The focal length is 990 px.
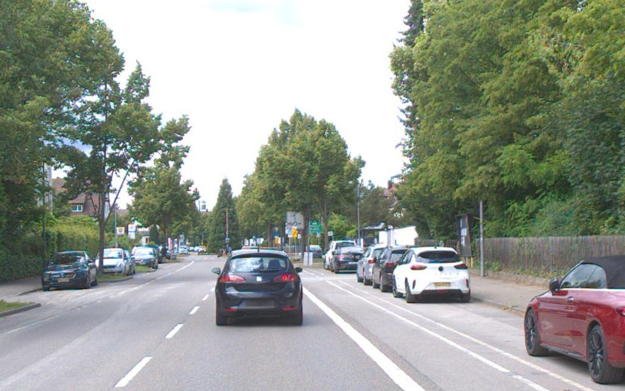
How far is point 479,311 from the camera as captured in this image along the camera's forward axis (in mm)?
23172

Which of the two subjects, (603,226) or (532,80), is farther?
(532,80)

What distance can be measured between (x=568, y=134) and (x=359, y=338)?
13.8 metres

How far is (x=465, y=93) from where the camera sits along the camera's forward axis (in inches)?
1582

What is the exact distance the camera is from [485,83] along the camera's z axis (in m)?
43.3

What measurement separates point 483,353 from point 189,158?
3649cm

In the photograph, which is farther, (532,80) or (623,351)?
(532,80)

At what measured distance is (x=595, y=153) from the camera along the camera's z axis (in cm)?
2653

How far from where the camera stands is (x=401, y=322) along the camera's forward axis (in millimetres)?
19982

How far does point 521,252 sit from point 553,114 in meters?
6.59

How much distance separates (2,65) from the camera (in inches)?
765

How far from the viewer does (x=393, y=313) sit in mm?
22789

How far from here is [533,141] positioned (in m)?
34.4

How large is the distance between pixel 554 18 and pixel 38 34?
35.2 feet

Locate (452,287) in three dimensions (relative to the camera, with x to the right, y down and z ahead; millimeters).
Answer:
(3701, 2328, 26241)

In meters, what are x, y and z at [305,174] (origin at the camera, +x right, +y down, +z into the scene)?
(-0.44, -1.35, 65.35)

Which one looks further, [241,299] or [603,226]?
[603,226]

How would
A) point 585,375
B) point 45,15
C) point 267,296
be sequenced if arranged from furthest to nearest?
point 45,15, point 267,296, point 585,375

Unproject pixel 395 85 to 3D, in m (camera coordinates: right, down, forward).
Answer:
(4.88, -6.23, 59.14)

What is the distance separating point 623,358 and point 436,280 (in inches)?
612

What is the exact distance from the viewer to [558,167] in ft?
106

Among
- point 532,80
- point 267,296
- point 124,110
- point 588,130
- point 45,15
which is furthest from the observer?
point 124,110

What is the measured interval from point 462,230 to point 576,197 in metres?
11.8
